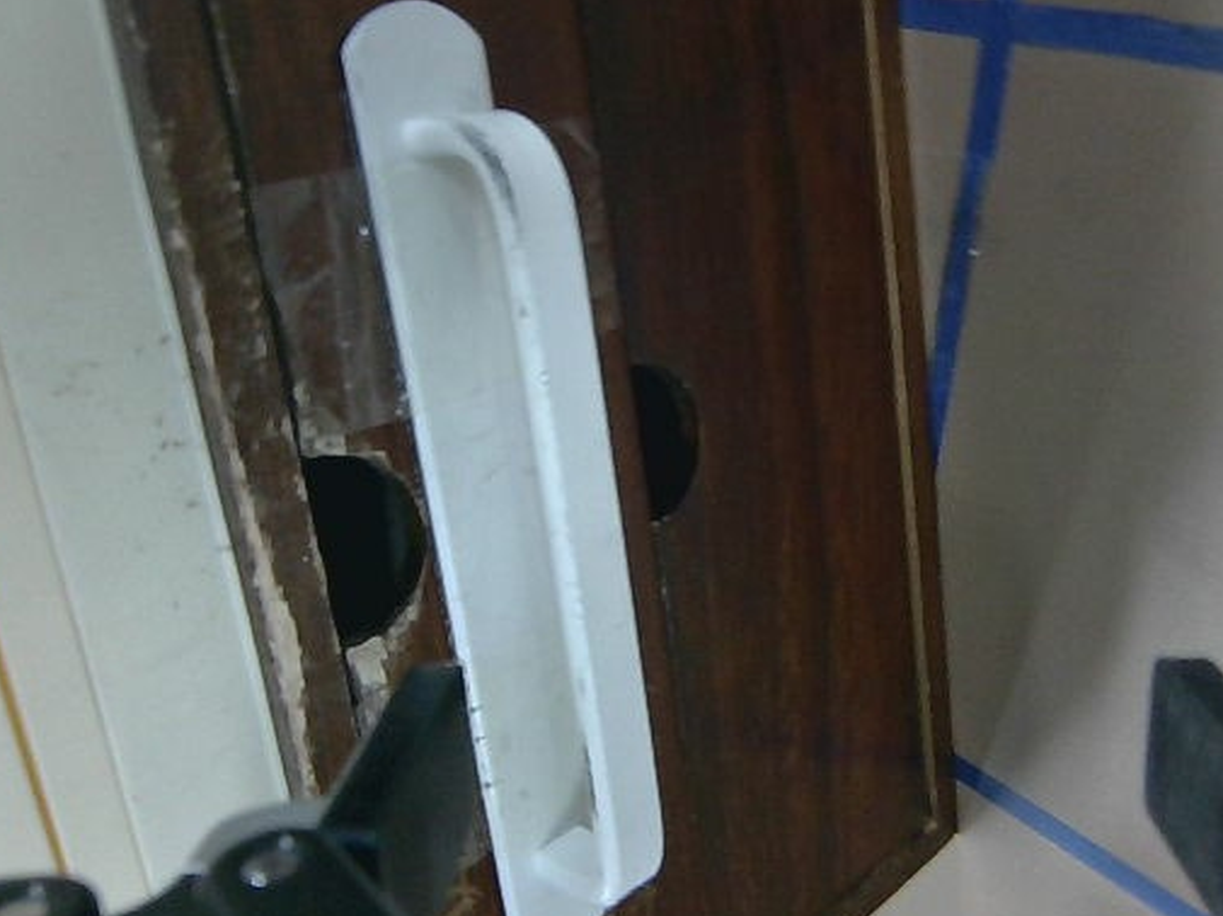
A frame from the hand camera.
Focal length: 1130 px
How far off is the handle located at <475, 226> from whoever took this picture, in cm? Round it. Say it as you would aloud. twenty-two centimetres
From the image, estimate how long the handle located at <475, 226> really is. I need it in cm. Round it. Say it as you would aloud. eighteen centimetres
